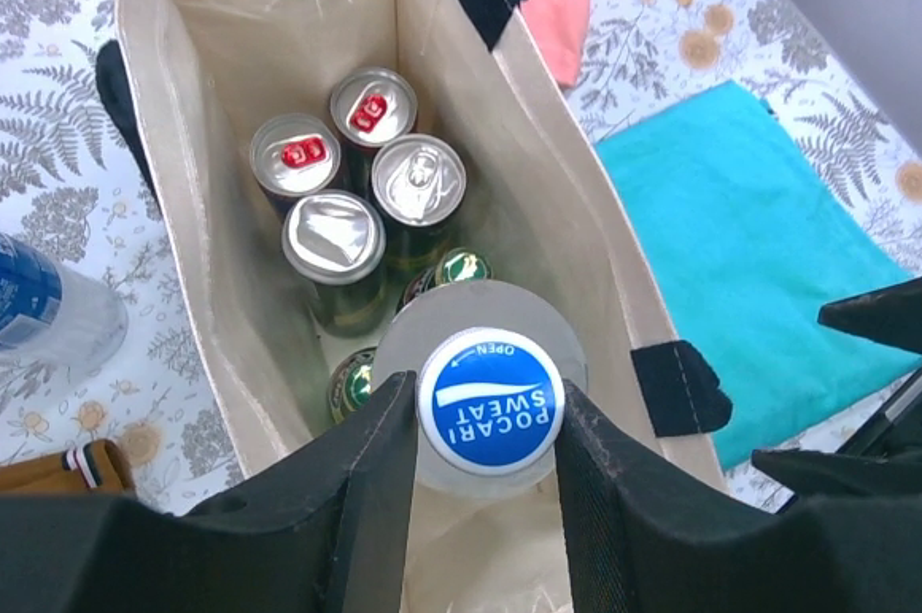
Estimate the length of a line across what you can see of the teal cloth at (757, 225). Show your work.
Real size ≈ 28.1 cm
Edge pixels: (705, 93), (832, 413)
Apparent size = √((832 − 705)² + (413 − 93)²) = 344 px
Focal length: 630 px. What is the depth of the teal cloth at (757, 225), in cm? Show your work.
Distance = focal length × real size ÷ apparent size = 630 × 28.1 ÷ 344 = 51.5 cm
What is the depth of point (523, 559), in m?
0.284
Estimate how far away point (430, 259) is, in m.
0.418
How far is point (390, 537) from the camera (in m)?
0.106
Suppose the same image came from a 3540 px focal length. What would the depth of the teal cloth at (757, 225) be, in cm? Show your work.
Distance = focal length × real size ÷ apparent size = 3540 × 28.1 ÷ 344 = 289.2 cm
